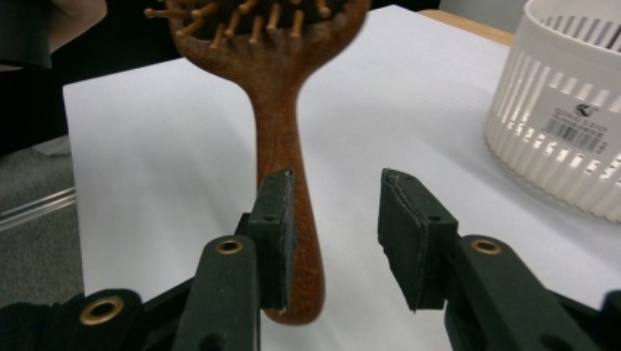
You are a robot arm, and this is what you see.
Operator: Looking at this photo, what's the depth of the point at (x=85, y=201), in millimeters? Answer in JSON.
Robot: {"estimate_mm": 239}
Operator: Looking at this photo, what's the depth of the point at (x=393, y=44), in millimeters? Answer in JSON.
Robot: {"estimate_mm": 422}
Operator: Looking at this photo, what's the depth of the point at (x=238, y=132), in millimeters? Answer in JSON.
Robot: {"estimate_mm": 293}
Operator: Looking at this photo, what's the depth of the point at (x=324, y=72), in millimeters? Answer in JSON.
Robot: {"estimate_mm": 373}
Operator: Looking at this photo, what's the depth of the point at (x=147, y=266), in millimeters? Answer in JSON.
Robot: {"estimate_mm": 195}
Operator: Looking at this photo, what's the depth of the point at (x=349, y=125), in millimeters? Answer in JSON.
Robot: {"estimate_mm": 294}
